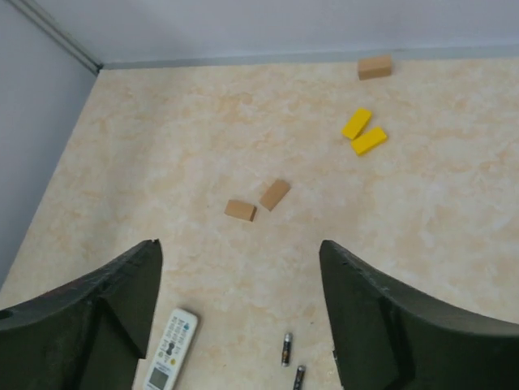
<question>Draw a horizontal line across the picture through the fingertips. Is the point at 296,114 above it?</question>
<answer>yes</answer>
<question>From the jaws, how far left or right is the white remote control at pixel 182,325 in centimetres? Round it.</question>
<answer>10 to the left</answer>
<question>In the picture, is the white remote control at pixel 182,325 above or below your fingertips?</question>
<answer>below</answer>
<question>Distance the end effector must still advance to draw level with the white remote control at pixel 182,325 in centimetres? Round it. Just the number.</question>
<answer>12</answer>
